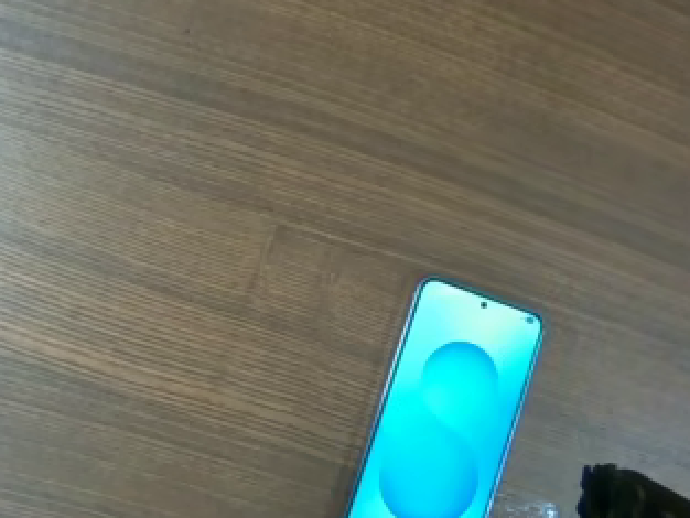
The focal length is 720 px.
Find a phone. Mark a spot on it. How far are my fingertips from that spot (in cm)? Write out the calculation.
Where the fingertips would meet: pixel (254, 501), depth ≈ 9.5 cm
Phone: pixel (468, 347), depth ≈ 36.2 cm
Forward = object depth - fingertip depth = 36.2 - 9.5 = 26.7 cm
Right of the fingertips ≈ 10.6 cm
Down from the fingertips ≈ 1.6 cm
Straight-line distance = √(forward² + right² + down²) = √(26.7² + 10.6² + 1.6²) = 28.8 cm
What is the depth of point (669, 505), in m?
0.081
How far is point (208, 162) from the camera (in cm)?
35.7
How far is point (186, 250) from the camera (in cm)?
35.3
